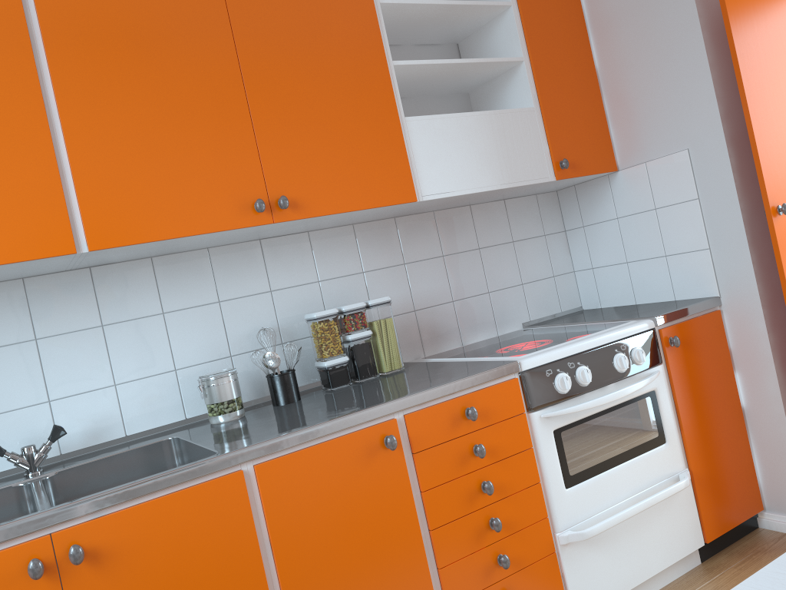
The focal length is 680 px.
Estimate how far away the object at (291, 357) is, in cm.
214.6
